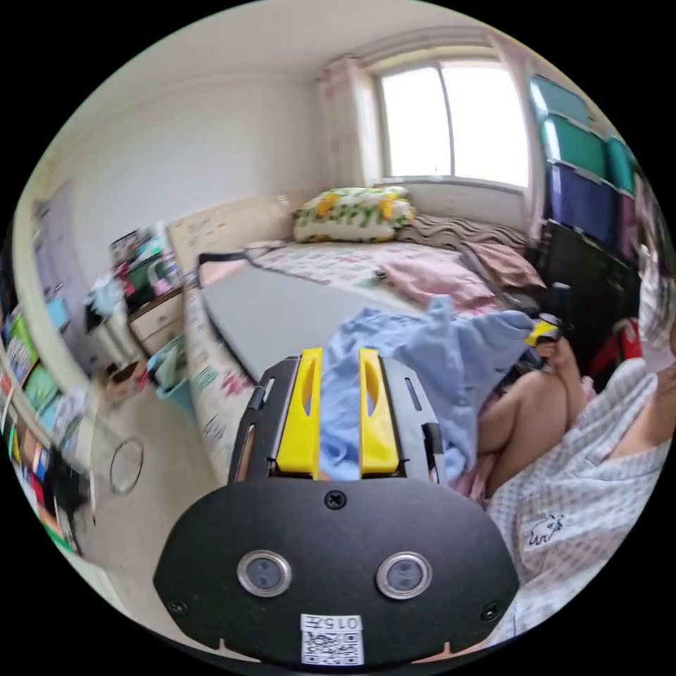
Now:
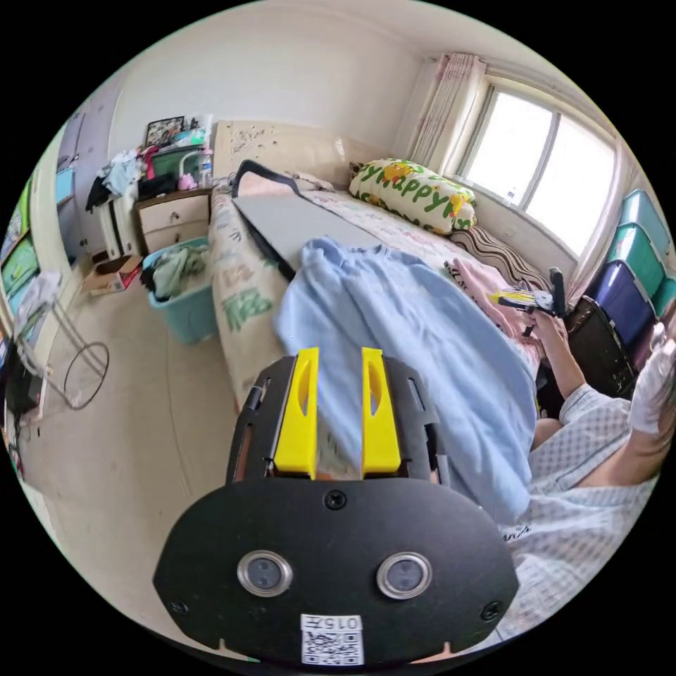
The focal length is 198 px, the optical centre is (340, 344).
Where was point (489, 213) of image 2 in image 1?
[425, 196]
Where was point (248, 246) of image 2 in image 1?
[209, 332]
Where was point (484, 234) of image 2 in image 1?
[425, 219]
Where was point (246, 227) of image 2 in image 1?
[208, 316]
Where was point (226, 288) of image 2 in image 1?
[195, 370]
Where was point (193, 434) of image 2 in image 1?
[217, 485]
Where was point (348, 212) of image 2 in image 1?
[292, 263]
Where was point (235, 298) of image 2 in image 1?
[199, 375]
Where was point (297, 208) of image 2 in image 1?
[247, 280]
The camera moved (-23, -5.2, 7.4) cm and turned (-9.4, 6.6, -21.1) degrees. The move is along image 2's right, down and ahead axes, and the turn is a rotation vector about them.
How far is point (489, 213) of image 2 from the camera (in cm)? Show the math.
In image 1: (425, 196)
Lens distortion: too large to triangulate
Depth ≈ 116.5 cm
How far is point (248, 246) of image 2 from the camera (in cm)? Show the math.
In image 1: (209, 332)
Lens distortion: too large to triangulate
Depth ≈ 46.2 cm
